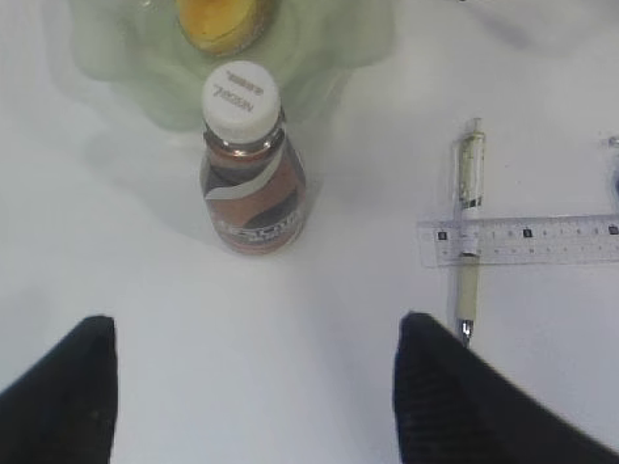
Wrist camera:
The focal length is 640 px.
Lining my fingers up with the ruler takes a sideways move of 0.206 m right.
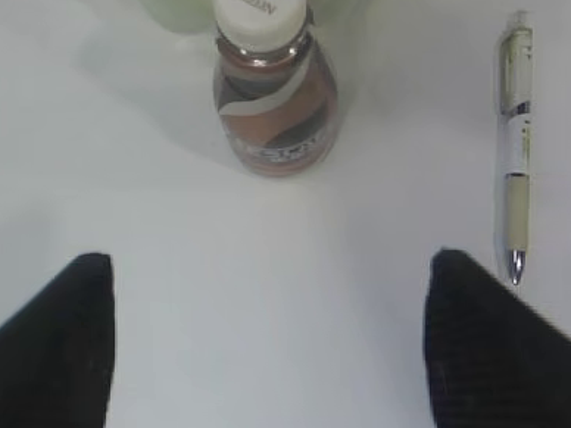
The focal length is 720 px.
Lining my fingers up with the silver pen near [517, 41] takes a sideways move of 0.139 m right.
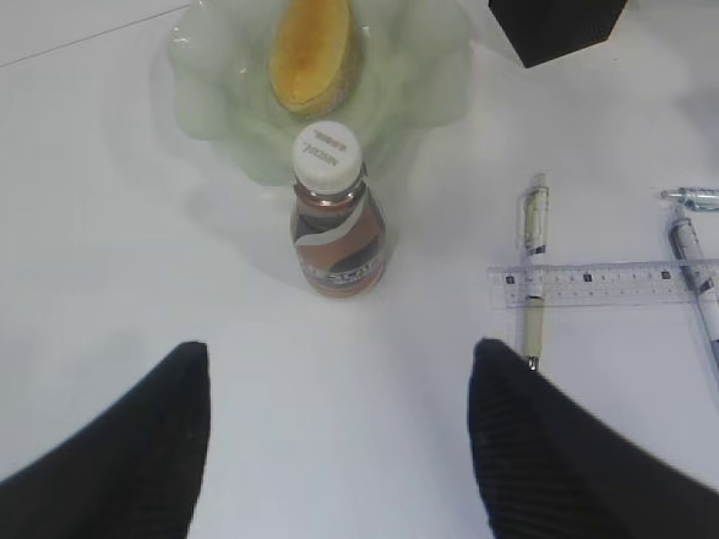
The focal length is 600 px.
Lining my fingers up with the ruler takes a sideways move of 0.203 m right.
